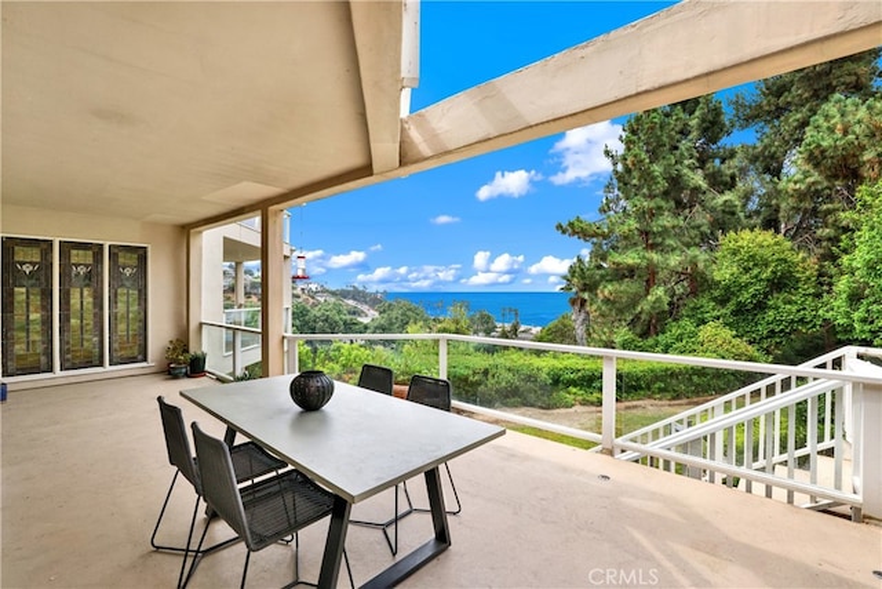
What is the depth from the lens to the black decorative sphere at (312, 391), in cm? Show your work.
Edge pixels: (289, 389), (334, 389)
Real span across the view ≈ 25.7 cm
Span in pixels = 334 - 289 = 45 px
Focal length ≈ 390 px
Depth = focal length * real span / span in pixels = 390 * 25.7 / 45 = 222.7 cm
